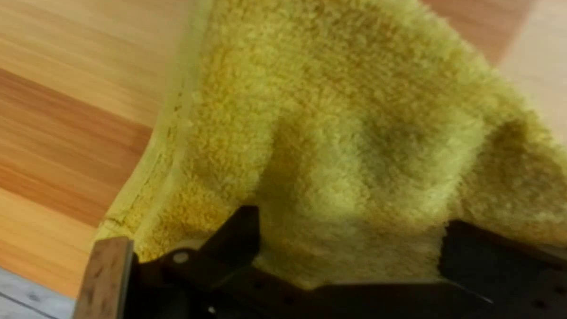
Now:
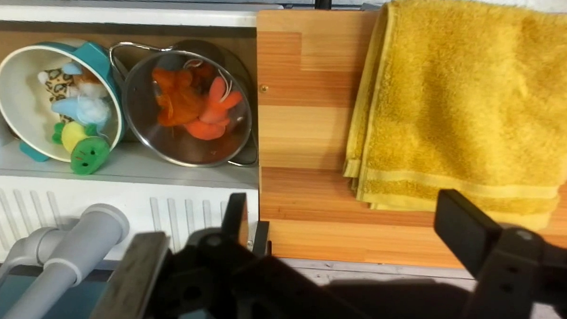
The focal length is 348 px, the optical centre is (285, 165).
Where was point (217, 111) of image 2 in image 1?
out of view
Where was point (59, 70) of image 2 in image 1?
out of view
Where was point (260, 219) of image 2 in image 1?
out of view
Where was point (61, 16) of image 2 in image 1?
out of view
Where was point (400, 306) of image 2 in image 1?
on the gripper
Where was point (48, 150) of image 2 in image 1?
out of view
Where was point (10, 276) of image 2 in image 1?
out of view
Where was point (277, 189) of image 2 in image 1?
out of view
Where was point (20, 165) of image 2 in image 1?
out of view
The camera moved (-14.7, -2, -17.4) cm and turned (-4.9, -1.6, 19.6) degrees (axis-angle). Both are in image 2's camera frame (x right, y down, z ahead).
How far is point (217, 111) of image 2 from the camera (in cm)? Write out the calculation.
Same point in image 1: out of view, so can't triangulate
Estimated depth: about 37.0 cm
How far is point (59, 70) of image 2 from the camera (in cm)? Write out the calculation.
Same point in image 1: out of view, so can't triangulate
Estimated depth: about 36.4 cm
